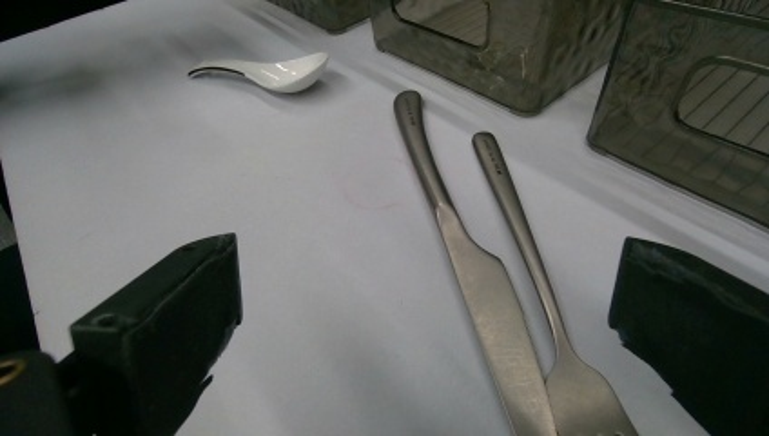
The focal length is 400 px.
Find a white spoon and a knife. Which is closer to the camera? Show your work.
White spoon: at (287, 77), depth ≈ 27.6 cm
Knife: at (492, 304), depth ≈ 15.6 cm
Comparison: 15.6 < 27.6
Closer: knife
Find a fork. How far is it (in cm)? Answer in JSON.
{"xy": [588, 413], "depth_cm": 12.6}
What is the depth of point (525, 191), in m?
0.194
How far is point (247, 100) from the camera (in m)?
0.287
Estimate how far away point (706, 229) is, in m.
0.166
